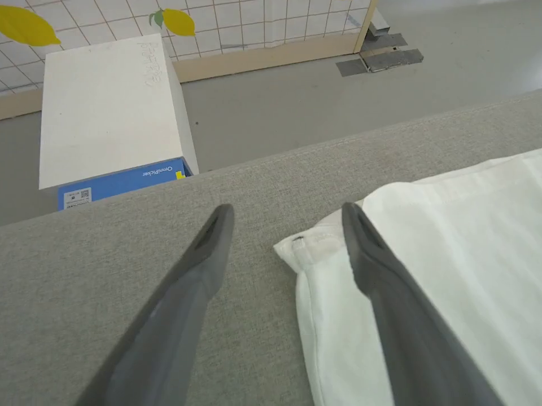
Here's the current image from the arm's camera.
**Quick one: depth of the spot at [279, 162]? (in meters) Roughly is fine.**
0.21 m

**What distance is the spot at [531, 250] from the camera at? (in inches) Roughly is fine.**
7 in

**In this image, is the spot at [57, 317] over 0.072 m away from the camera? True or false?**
true

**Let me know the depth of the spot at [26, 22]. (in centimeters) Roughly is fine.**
45 cm

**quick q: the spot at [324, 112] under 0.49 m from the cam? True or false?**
false

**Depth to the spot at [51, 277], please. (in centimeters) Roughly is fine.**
17 cm

